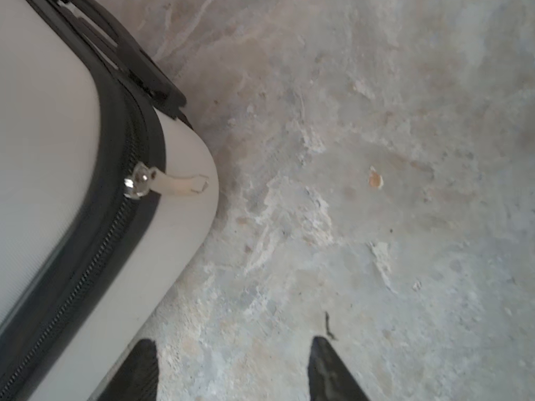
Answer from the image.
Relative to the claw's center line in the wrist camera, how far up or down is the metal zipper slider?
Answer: 0.015 m up
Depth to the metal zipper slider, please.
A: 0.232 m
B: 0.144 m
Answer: B
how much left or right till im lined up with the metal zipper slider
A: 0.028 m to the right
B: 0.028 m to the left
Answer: B
